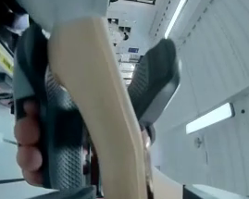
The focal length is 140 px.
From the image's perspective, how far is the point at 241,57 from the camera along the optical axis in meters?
1.56

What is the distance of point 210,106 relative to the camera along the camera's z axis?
6.607 feet

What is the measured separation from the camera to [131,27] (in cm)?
413.3

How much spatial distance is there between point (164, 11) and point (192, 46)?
6.649 feet

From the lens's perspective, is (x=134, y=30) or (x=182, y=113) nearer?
(x=182, y=113)

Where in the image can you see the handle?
(115,190)

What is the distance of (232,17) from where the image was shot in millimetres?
1664

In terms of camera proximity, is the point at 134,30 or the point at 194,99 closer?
the point at 194,99

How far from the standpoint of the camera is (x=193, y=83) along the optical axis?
8.920 feet

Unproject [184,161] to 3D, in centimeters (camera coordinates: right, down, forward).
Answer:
(138.2, 141.5, 282.8)

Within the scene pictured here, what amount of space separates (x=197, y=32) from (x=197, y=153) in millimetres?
2444

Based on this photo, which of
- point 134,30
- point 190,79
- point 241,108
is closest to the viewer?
point 241,108

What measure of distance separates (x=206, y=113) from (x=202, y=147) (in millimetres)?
829

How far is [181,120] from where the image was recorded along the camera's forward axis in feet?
9.56

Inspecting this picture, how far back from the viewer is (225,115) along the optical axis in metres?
1.53

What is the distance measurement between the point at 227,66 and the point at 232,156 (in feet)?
4.55

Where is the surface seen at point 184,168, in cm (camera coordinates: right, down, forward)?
(138.6, 159.2, 279.2)

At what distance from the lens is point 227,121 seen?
179.9 centimetres
